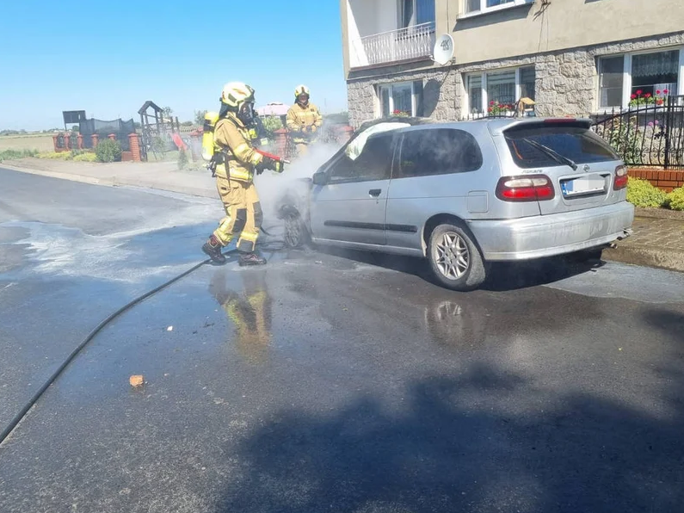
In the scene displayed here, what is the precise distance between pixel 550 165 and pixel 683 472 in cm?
325

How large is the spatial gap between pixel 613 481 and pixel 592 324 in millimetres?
2265

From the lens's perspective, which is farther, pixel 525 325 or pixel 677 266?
pixel 677 266

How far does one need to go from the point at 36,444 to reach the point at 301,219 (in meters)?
5.16

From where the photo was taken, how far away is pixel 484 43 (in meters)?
15.9

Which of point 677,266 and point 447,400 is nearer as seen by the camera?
point 447,400

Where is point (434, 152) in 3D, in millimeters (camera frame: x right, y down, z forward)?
(910, -1014, 6269)

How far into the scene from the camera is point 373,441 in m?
3.39

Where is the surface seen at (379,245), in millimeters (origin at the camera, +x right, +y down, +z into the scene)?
(408, -116, 6914)

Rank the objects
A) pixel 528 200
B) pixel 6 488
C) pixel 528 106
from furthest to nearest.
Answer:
1. pixel 528 106
2. pixel 528 200
3. pixel 6 488

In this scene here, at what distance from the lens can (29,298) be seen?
669 cm

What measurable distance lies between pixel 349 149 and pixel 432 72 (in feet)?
36.8

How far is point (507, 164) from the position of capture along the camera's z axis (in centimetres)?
555

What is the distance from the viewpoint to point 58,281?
24.2 ft

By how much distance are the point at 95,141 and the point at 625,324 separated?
3567 centimetres

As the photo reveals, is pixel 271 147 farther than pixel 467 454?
Yes

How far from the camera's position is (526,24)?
14.8 m

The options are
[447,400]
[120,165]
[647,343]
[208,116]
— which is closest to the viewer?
[447,400]

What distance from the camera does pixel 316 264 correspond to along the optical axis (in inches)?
303

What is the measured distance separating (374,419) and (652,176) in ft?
24.0

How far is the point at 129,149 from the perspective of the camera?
107 feet

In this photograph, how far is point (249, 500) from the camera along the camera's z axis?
2.94m

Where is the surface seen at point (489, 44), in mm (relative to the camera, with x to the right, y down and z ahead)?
(3658, -5272, 15851)
